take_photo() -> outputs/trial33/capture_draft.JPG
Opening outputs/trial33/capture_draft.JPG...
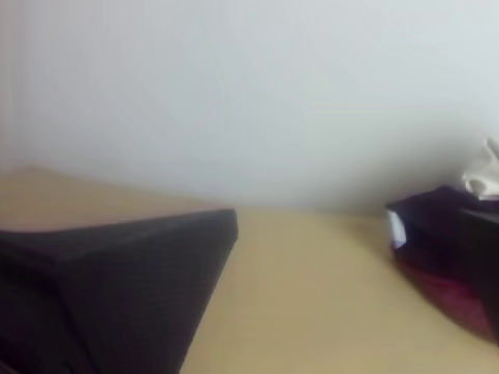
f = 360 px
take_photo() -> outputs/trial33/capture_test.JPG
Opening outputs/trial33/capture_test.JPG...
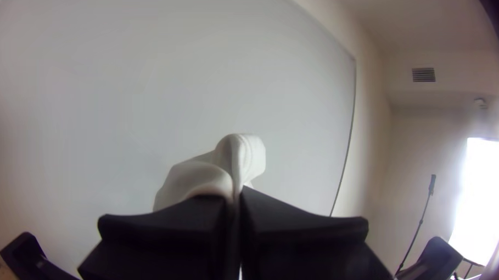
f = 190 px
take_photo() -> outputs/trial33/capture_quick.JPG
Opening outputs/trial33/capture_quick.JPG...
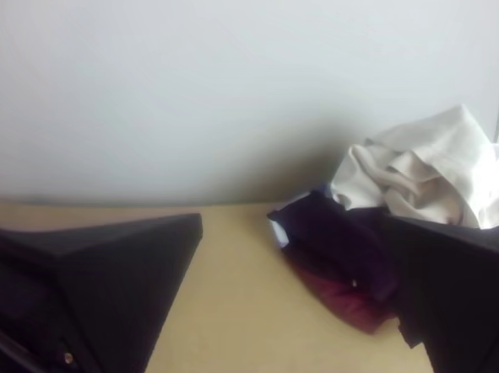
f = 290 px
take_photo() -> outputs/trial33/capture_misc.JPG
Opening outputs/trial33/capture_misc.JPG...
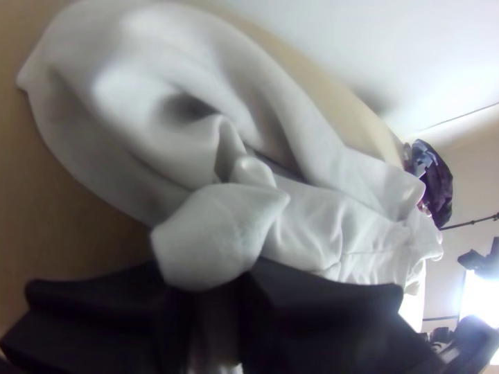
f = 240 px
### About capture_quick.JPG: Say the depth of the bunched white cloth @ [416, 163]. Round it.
About 0.28 meters

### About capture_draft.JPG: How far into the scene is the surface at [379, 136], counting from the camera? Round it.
About 0.61 meters

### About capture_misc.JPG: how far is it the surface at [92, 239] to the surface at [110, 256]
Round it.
About 0.01 meters

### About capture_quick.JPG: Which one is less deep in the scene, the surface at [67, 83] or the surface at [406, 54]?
The surface at [406, 54]

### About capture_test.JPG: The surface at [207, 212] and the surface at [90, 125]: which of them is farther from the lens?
The surface at [90, 125]

